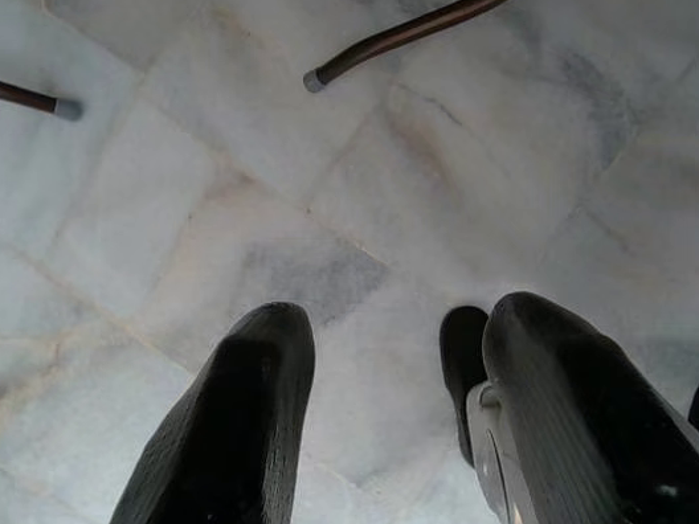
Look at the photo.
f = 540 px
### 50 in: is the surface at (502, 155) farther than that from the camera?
no

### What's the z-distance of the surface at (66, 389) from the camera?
28.0 in

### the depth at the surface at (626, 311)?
25.8 in

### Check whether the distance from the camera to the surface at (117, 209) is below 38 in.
yes

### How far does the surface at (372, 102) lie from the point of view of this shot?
27.9 in

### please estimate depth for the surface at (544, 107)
27.1 in

